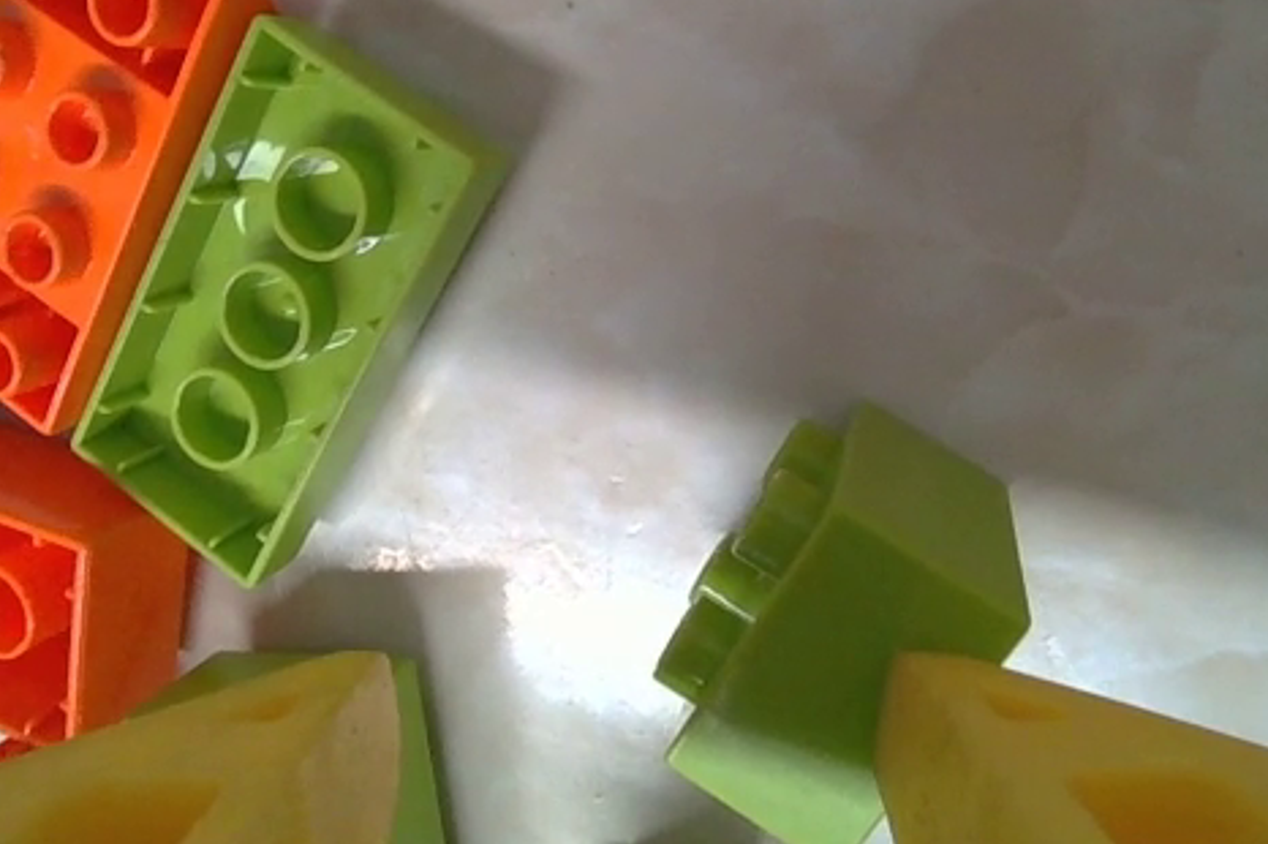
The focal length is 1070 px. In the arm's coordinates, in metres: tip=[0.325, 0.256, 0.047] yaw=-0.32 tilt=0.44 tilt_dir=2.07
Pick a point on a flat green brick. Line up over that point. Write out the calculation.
Flat green brick: pixel (287, 292)
Where the gripper would land: (687, 636)
Error right in the picture ≈ -0.055 m
Error up in the picture ≈ 0.030 m
Picture right, in the arm's axes = (cos(yaw), sin(yaw)) = (cos(-0.32), sin(-0.32)) = (0.949, -0.315)
Picture up, in the arm's axes = (-sin(yaw), cos(yaw)) = (0.315, 0.949)
Move = error right × picture right + error up × picture up = -0.055 × (0.949, -0.315) + 0.030 × (0.315, 0.949) = (-0.043, 0.046) m
New position = tip + move = (0.325, 0.256) + (-0.043, 0.046) = (0.282, 0.302) m
Length of the move = √((-0.043)² + 0.046²) = 0.063 m
Lined up to begin with (within 0.02 m)? 0.063 ≥ 0.02, so no
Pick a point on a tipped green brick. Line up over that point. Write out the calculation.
Tipped green brick: pixel (842, 630)
Where the gripper would land: (687, 636)
Error right in the picture ≈ 0.015 m
Error up in the picture ≈ 0.005 m
Picture right, in the arm's axes = (cos(yaw), sin(yaw)) = (cos(-0.32), sin(-0.32)) = (0.949, -0.315)
Picture up, in the arm's axes = (-sin(yaw), cos(yaw)) = (0.315, 0.949)
Move = error right × picture right + error up × picture up = 0.015 × (0.949, -0.315) + 0.005 × (0.315, 0.949) = (0.016, 0.000) m
New position = tip + move = (0.325, 0.256) + (0.016, 0.000) = (0.341, 0.256) m
Length of the move = √(0.016² + 0.000²) = 0.016 m
Lined up to begin with (within 0.02 m)? 0.016 < 0.02, so yes
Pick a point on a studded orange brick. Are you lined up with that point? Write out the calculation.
Studded orange brick: pixel (53, 167)
Where the gripper would land: (687, 636)
Error right in the picture ≈ -0.078 m
Error up in the picture ≈ 0.046 m
Picture right, in the arm's axes = (cos(yaw), sin(yaw)) = (cos(-0.32), sin(-0.32)) = (0.949, -0.315)
Picture up, in the arm's axes = (-sin(yaw), cos(yaw)) = (0.315, 0.949)
Move = error right × picture right + error up × picture up = -0.078 × (0.949, -0.315) + 0.046 × (0.315, 0.949) = (-0.060, 0.068) m
New position = tip + move = (0.325, 0.256) + (-0.060, 0.068) = (0.265, 0.324) m
Length of the move = √((-0.060)² + 0.068²) = 0.091 m
Lined up (within 0.02 m)? 0.091 ≥ 0.02, so no
